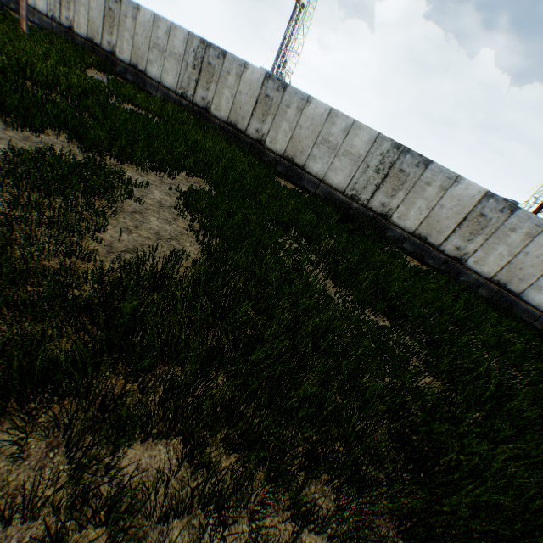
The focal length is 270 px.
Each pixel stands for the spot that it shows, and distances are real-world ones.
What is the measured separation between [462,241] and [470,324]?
5.14 meters

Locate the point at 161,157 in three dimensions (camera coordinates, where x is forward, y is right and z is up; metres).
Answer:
(8.14, -3.29, 3.42)

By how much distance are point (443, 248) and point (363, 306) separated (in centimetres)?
819

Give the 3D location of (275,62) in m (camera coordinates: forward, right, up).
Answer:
(76.50, 1.08, 58.93)

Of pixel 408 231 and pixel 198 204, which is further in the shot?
pixel 408 231

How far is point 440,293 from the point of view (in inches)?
360

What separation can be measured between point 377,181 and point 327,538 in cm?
1259

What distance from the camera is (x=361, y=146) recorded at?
12188 mm

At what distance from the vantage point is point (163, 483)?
2.23 meters

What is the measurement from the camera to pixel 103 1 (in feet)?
50.3

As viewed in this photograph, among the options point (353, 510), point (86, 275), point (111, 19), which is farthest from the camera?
point (111, 19)

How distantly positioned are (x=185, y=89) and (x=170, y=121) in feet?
12.5

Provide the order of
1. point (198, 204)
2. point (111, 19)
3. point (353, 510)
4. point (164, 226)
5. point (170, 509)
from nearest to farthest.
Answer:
point (170, 509) < point (353, 510) < point (164, 226) < point (198, 204) < point (111, 19)

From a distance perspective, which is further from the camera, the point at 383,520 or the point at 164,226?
the point at 164,226

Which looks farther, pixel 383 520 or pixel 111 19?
pixel 111 19

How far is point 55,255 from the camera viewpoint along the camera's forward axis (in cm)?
375

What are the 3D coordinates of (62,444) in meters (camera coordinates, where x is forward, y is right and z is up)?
(2.28, -1.76, -1.45)

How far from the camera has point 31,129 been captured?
6289 millimetres

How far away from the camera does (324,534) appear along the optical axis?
8.48 ft

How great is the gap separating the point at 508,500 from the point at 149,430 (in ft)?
14.0

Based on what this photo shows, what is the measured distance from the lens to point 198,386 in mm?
2965

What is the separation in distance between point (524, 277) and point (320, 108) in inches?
446

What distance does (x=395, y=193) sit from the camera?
12.2 m
